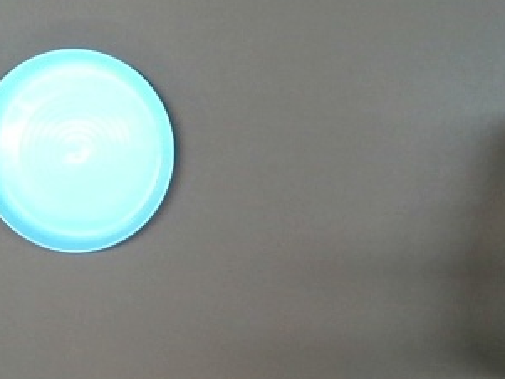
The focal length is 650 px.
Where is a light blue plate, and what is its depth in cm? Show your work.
Position in the image: (76, 150)
Endpoints: (74, 49), (74, 252)
Size in the image = 252 − 49 = 203 px
Actual size ≈ 18.6 cm
Distance = focal length × actual size ÷ size in the image = 650 × 18.6 ÷ 203 = 59.6 cm
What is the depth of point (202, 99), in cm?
60.5
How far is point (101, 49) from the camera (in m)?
0.602
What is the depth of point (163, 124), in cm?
59.7
